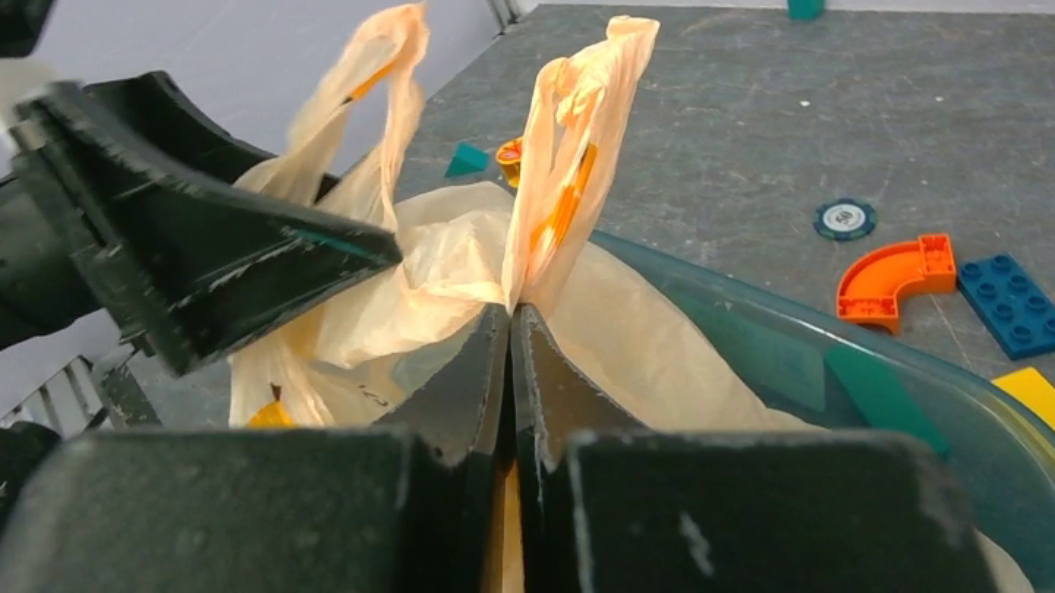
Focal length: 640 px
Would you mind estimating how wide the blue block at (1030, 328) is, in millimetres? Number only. 37
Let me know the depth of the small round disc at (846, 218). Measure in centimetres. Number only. 43.8
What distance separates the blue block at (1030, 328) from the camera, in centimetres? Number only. 33.1
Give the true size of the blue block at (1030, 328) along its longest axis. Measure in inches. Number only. 2.4
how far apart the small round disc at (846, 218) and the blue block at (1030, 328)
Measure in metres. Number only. 0.131
